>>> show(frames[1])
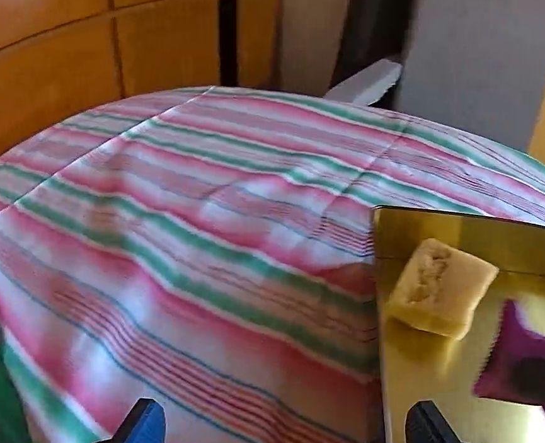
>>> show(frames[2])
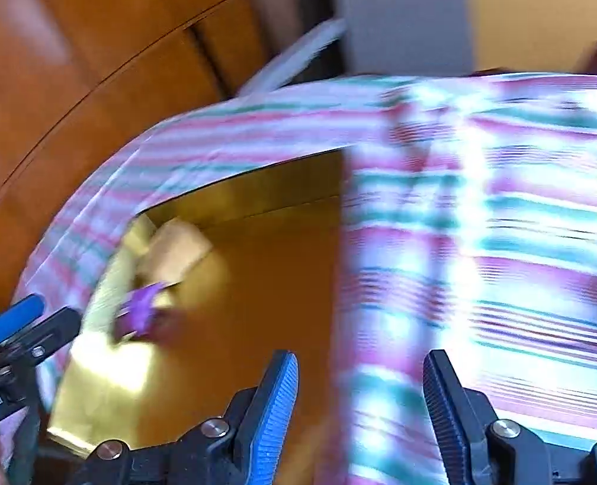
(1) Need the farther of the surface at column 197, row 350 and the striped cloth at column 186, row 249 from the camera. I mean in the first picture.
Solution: The striped cloth at column 186, row 249.
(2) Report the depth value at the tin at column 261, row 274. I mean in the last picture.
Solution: 322 mm.
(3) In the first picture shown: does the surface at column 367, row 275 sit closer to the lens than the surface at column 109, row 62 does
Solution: Yes.
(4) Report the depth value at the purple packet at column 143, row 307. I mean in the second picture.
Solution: 326 mm.
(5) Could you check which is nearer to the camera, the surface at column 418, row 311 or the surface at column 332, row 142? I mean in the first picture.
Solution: The surface at column 418, row 311.
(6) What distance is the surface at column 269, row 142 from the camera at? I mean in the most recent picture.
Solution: 482 mm.
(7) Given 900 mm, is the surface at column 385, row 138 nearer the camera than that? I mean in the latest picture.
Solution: Yes.
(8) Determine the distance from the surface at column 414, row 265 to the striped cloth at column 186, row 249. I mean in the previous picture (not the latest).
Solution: 180 mm.
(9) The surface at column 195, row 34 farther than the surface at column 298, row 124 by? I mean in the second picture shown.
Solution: 597 mm.
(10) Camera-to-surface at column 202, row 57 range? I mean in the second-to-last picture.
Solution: 993 mm.
